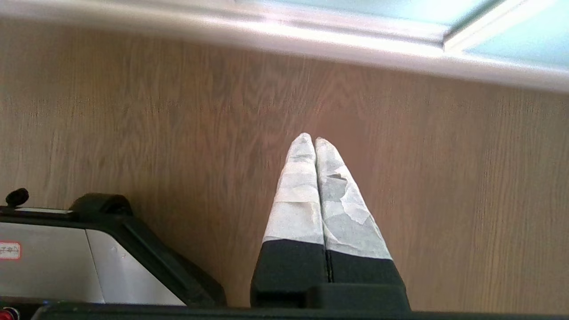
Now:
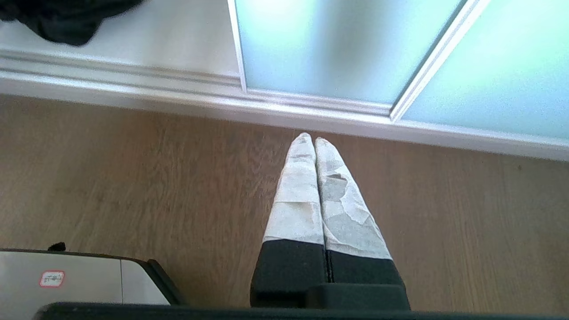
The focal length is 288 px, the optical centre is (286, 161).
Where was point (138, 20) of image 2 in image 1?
out of view
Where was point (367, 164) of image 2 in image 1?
[398, 110]
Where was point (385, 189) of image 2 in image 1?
[416, 144]
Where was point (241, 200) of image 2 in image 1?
[236, 156]
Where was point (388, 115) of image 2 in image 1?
[441, 43]
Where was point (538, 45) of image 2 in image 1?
out of view
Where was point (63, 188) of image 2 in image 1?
[16, 141]
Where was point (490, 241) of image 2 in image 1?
[531, 207]
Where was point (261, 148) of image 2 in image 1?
[259, 86]
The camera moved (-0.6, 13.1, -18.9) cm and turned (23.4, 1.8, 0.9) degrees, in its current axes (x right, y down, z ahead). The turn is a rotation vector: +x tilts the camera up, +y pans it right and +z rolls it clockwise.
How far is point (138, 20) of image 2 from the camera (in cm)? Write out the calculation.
Match in image 1: out of view, so can't triangulate
Depth ~ 85.9 cm
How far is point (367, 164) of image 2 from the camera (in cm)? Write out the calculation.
Match in image 1: (398, 110)
Lens distortion: small
With the camera's turn undone = (398, 110) rotated by (-23.4, -1.8, -0.9) degrees = (389, 228)
Shift in y = 228 - 164 = 64 px
Pixels from centre = 228 - 161 = 67 px
Depth = (focal length * move down - pixels from centre * move ahead) / shift = (288 * 13.1 - 67 * (-18.9)) / 64 = (3772.8 - (-1266.3)) / 64 = 5039.1 / 64 = 78.7 cm
